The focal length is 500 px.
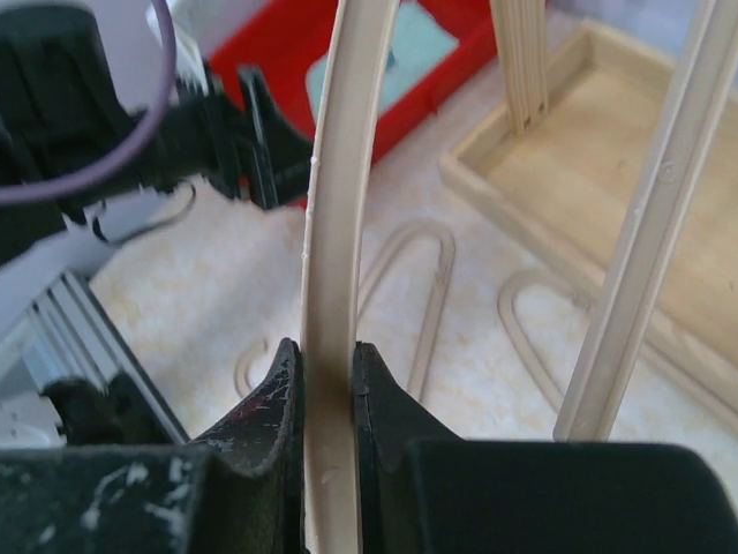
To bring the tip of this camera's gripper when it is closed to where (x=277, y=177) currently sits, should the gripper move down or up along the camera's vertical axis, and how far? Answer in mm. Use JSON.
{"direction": "up", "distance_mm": 95}

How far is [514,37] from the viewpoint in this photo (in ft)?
1.46

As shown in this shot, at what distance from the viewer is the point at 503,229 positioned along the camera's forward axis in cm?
55.3

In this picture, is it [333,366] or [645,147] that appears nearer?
[333,366]

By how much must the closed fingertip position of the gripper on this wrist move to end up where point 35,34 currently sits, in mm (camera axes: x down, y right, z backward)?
(-155, -175, -117)

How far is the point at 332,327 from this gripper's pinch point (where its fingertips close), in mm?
22

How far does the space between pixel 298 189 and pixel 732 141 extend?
0.45 meters

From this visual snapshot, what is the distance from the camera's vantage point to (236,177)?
1.216 feet

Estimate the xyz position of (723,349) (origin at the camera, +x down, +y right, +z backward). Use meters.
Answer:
(0.065, 0.320, -0.456)

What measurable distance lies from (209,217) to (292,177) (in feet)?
1.18

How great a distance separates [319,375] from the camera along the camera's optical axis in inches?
4.38

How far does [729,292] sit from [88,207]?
54.9 cm

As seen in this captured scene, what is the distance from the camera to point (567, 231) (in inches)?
21.00

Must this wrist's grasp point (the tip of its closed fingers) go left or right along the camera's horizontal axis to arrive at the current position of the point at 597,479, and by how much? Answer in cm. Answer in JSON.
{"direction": "right", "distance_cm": 2.4}

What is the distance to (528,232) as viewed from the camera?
1.639ft

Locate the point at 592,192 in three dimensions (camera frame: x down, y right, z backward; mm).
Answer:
(-91, 238, -540)

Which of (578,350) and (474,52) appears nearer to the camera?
(578,350)

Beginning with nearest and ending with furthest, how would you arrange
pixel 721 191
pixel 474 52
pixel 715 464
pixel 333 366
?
pixel 333 366 → pixel 715 464 → pixel 721 191 → pixel 474 52

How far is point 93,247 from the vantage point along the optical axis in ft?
2.46

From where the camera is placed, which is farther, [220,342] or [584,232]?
[220,342]

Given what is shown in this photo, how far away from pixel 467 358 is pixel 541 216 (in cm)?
17.4

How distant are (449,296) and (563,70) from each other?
0.29m

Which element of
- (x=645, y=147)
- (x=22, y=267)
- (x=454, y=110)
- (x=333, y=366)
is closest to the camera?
(x=333, y=366)

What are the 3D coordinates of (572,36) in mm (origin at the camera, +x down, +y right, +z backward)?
(-268, 226, -559)

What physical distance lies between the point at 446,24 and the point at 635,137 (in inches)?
11.42

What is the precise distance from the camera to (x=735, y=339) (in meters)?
0.46

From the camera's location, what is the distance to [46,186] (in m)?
0.29
